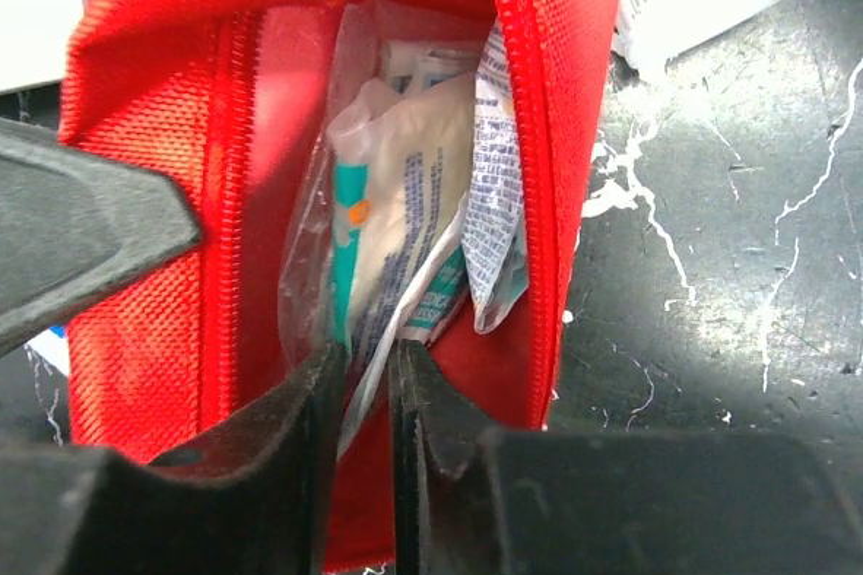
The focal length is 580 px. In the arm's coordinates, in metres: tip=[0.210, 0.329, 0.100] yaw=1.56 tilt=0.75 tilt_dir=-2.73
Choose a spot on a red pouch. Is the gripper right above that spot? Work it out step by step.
Red pouch: pixel (202, 43)
Where the gripper would land: (365, 350)
Error right in the picture: about -0.006 m
Error up in the picture: about 0.066 m
Picture right, in the arm's axes = (cos(yaw), sin(yaw)) = (cos(1.56), sin(1.56)) = (0.011, 1.000)
Picture up, in the arm's axes = (-sin(yaw), cos(yaw)) = (-1.000, 0.011)
Move = error right * picture right + error up * picture up = -0.006 * (0.011, 1.000) + 0.066 * (-1.000, 0.011) = (-0.066, -0.005) m
Target = tip + move = (0.210, 0.329) + (-0.066, -0.005) = (0.144, 0.324) m
Length of the move = sqrt((-0.066)^2 + (-0.005)^2) = 0.066 m
Lined up (within 0.02 m)? 0.066 >= 0.02, so no
